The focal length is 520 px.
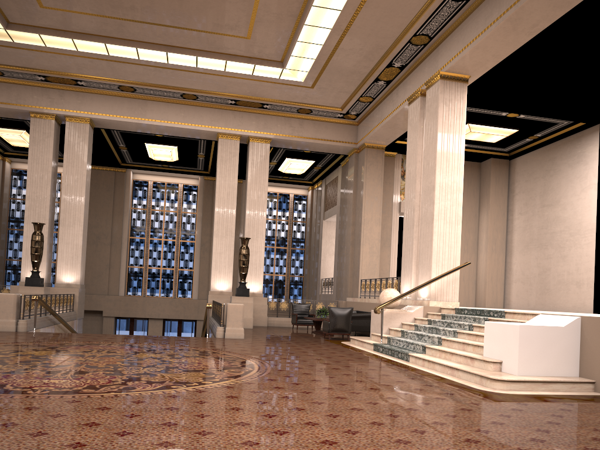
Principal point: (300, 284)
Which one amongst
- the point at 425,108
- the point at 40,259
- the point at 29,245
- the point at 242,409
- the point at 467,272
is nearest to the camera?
the point at 242,409

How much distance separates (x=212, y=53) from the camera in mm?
13791

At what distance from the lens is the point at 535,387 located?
21.2 feet

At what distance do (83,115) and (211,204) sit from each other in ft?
27.0

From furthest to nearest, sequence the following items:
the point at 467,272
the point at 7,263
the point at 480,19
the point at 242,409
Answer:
the point at 7,263 → the point at 467,272 → the point at 480,19 → the point at 242,409

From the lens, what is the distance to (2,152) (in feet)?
70.9

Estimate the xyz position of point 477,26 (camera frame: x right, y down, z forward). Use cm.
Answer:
(361, -524, 1048)

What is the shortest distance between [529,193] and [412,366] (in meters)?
11.8

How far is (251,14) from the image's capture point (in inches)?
466

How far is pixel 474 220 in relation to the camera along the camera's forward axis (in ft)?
62.7

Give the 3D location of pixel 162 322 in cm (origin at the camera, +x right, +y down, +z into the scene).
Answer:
(-615, 171, 2310)

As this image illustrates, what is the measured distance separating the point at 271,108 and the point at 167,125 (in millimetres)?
3427

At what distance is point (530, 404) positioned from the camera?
18.4ft

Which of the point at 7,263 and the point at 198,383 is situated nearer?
the point at 198,383

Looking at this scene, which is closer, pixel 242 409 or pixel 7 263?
pixel 242 409

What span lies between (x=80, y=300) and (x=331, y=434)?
14303 millimetres

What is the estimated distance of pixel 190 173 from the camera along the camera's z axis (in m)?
23.4

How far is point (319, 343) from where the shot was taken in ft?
38.4

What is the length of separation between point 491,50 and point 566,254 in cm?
750

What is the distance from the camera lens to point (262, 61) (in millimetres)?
14081

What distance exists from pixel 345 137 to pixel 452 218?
287 inches

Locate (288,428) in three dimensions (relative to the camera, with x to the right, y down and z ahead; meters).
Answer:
(-0.09, 1.13, 4.05)
